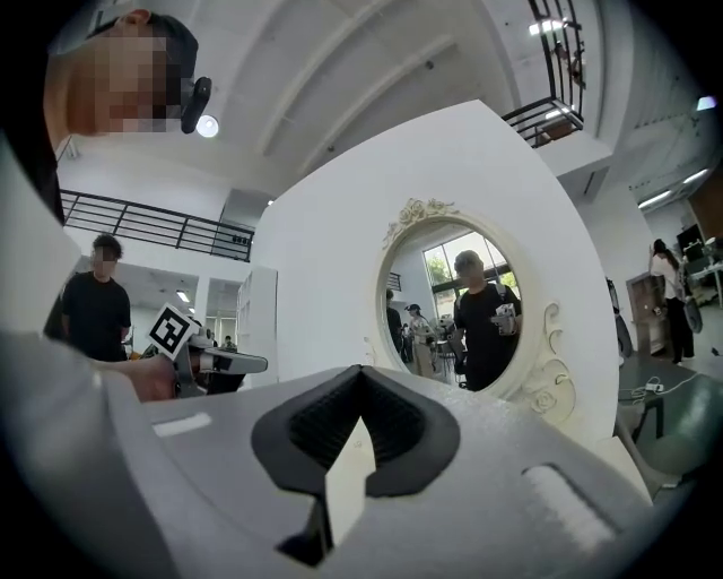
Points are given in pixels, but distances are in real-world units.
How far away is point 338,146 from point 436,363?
5.27 meters

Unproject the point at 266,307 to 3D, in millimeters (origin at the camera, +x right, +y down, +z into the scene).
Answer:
(-918, 191, 1489)

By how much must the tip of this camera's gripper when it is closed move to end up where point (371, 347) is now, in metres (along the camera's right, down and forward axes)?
(0.036, 0.176, 0.516)

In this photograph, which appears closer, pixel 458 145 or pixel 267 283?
pixel 458 145

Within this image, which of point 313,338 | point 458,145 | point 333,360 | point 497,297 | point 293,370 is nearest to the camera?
point 497,297

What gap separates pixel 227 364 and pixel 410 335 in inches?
19.70

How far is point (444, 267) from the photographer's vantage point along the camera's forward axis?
49.1 centimetres

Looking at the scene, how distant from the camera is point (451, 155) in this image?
0.49 meters

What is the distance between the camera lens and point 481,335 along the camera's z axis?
393mm

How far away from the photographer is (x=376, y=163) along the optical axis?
763 mm

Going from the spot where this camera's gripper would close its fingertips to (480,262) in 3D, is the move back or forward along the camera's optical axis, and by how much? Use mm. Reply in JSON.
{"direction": "forward", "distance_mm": 306}

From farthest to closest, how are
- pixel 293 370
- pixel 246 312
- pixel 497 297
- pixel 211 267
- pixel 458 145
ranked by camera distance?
pixel 211 267 → pixel 246 312 → pixel 293 370 → pixel 458 145 → pixel 497 297

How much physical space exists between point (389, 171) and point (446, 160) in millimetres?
274

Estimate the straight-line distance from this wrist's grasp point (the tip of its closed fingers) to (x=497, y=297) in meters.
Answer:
0.44

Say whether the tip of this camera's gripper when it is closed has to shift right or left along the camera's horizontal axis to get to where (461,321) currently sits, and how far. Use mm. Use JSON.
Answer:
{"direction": "right", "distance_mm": 284}

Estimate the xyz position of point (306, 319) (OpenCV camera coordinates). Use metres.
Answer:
(-0.353, 0.204, 1.031)

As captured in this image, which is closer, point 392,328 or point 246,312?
point 392,328

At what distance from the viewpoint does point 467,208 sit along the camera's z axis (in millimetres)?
433

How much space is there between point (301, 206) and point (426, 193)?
1.26 m

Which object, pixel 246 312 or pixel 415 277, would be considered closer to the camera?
pixel 415 277

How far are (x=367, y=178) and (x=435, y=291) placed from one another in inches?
26.43

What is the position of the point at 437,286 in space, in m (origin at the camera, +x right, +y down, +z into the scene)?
(0.229, 0.000, 0.503)

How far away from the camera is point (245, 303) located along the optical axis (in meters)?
1.58

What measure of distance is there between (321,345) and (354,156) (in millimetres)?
1156

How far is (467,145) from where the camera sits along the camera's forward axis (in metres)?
0.45

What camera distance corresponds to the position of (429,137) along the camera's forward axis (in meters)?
0.56

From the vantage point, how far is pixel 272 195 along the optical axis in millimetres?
4233
